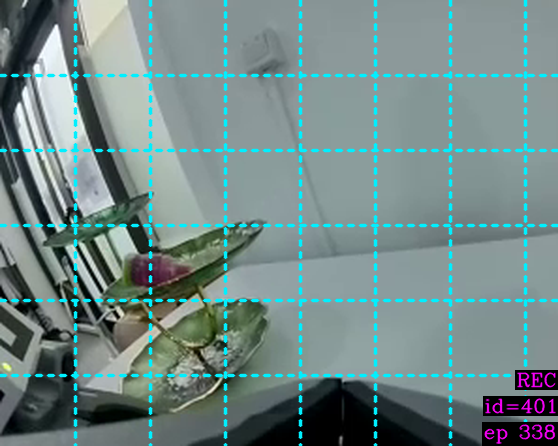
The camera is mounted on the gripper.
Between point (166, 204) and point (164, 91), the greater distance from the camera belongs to point (166, 204).
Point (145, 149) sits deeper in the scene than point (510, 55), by 106.9 centimetres.
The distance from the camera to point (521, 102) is 39.6 centimetres.
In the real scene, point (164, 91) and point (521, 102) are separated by 88.1 centimetres, point to point.
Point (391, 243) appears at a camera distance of 63.7 centimetres.
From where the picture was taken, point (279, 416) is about 7.1 centimetres away.
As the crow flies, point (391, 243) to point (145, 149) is 133.1 centimetres.
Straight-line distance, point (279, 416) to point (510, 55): 63.8 centimetres.
